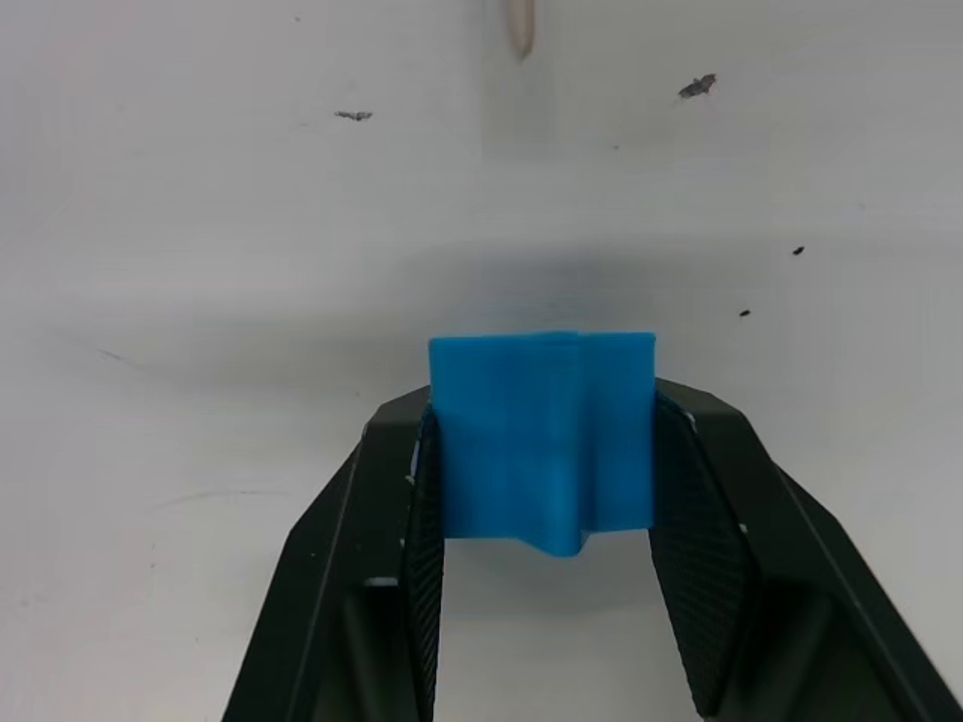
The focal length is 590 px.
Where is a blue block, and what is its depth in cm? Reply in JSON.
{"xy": [542, 436], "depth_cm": 7.9}
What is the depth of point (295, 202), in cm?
9.8
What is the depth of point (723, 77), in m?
0.102
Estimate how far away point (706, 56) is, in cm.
10.1
